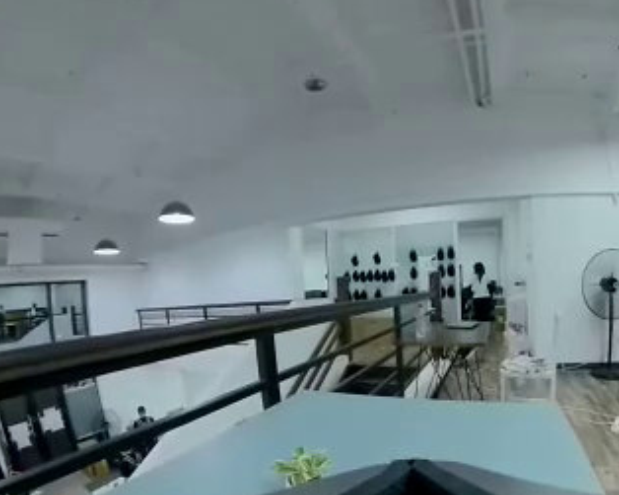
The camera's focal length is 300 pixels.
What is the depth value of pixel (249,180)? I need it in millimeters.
Approximately 4919 millimeters
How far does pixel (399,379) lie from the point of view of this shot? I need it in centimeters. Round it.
Approximately 201 centimeters
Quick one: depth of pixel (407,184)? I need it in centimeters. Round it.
Approximately 362 centimeters
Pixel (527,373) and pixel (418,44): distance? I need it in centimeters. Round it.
Approximately 320 centimeters
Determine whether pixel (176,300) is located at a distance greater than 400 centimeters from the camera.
Yes
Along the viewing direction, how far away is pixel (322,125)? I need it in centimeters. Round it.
Approximately 436 centimeters
